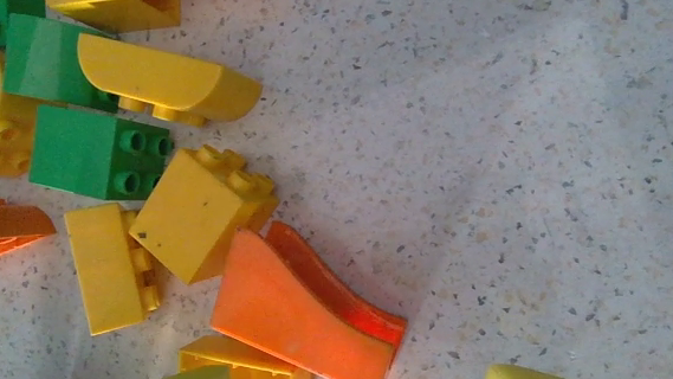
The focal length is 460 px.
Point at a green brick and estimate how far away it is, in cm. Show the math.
Location: (102, 156)
Edge pixels: (91, 195), (108, 115)
Size in the image = √((108 − 91)² + (195 − 115)²) = 82 px
Real size ≈ 3.1 cm
Distance from the camera = focal length × real size / size in the image = 460 × 3.1 / 82 = 17.4 cm
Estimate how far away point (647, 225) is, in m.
0.153
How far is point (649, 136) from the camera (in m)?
0.152
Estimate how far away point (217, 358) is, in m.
0.172
